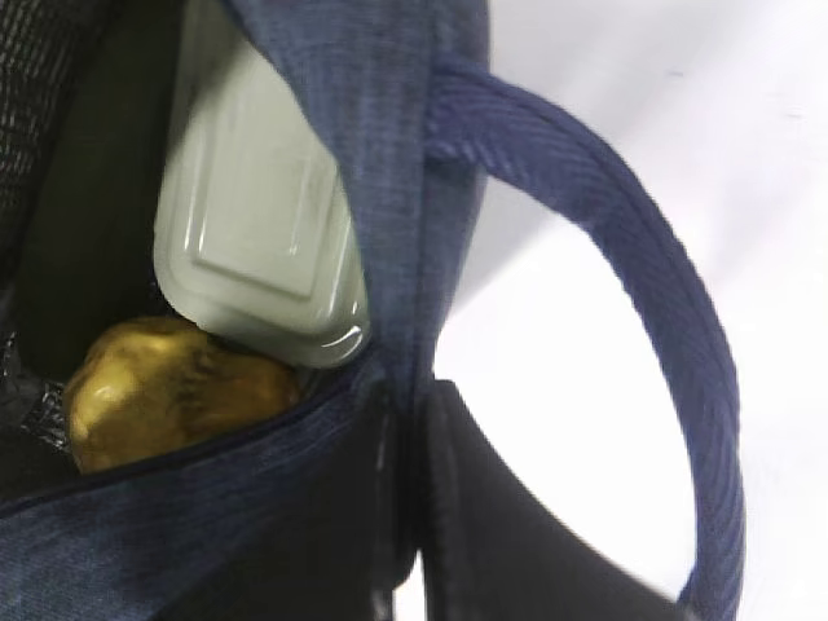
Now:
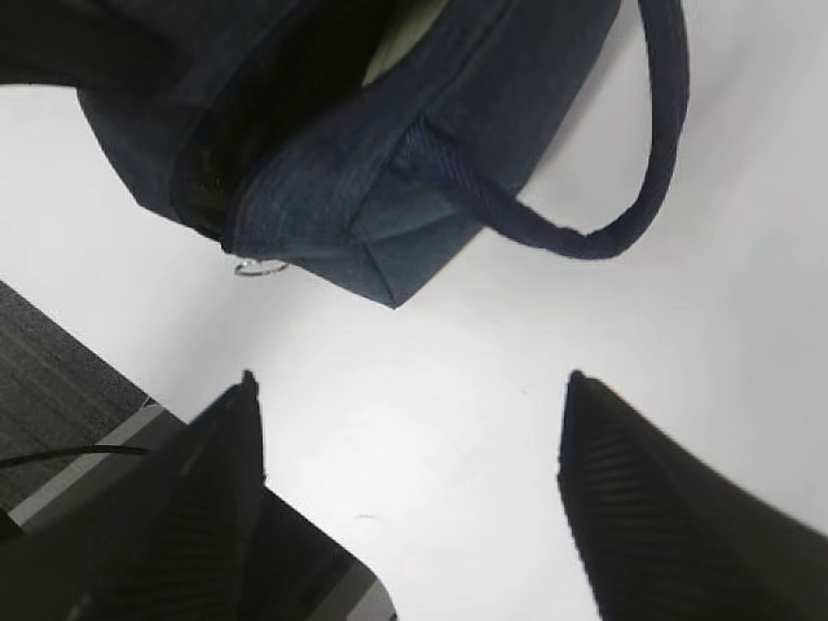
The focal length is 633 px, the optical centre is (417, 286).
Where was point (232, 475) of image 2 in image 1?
on the gripper
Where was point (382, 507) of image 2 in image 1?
out of view
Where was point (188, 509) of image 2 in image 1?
on the gripper
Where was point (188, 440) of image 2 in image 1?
on the gripper
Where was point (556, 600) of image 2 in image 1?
out of view
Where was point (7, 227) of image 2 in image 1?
out of view
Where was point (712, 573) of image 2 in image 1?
on the gripper
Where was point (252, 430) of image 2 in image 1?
on the gripper
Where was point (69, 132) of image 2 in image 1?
out of view
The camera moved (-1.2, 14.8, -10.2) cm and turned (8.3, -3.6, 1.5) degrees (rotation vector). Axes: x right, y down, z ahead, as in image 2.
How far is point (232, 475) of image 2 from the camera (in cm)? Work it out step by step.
Same point in image 1: it moves with the camera, so can't triangulate
Estimated depth ~ 10.1 cm
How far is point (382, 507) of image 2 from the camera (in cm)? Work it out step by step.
Same point in image 1: out of view, so can't triangulate
Estimated depth ~ 38.4 cm
